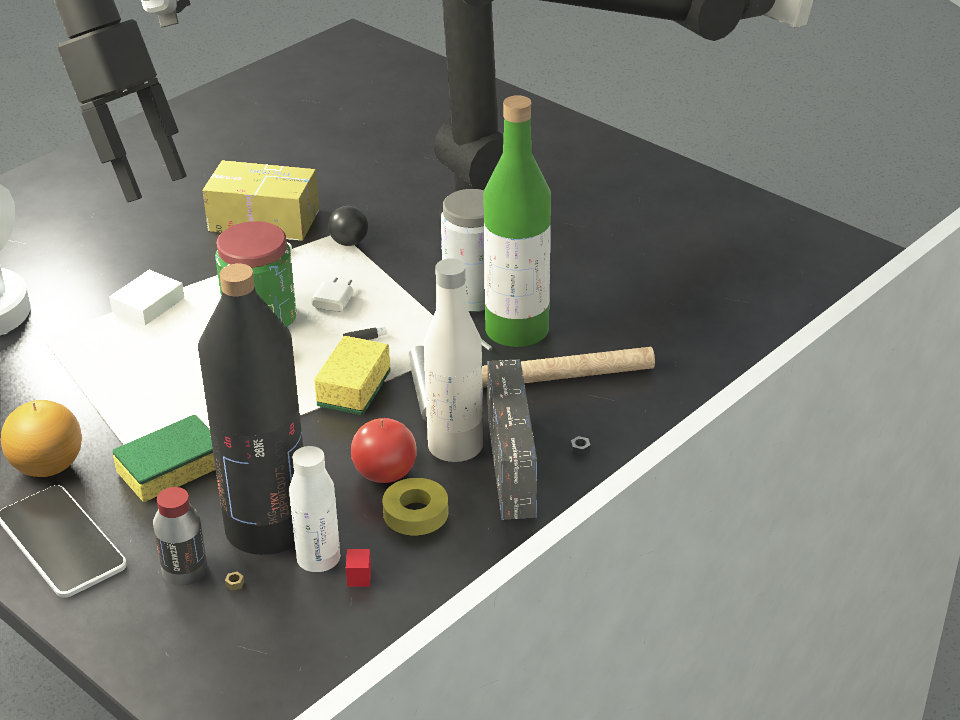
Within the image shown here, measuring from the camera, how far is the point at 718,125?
395.3 centimetres

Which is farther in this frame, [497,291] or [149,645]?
[497,291]

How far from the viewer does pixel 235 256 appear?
1.838 meters

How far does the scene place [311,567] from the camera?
5.214 ft

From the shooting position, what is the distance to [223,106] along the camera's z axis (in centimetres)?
237.3

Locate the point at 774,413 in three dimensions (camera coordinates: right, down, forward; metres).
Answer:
(0.288, 0.052, 1.573)

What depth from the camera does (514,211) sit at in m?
1.776

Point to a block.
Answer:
[358, 567]

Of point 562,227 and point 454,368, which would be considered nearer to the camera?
point 454,368

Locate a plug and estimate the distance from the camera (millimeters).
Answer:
[367, 333], 1891 millimeters

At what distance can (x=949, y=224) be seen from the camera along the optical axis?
1737 millimetres

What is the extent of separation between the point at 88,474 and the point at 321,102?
2.800 ft

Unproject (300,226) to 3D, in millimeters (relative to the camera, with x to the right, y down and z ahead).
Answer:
(-230, -171, 2064)

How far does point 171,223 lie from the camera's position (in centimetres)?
211.5

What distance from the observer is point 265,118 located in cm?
234.2

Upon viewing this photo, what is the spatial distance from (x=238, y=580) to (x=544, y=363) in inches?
17.61

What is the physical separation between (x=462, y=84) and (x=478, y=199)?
148 millimetres

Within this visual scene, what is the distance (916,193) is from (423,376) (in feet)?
7.226

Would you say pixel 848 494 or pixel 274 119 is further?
pixel 274 119
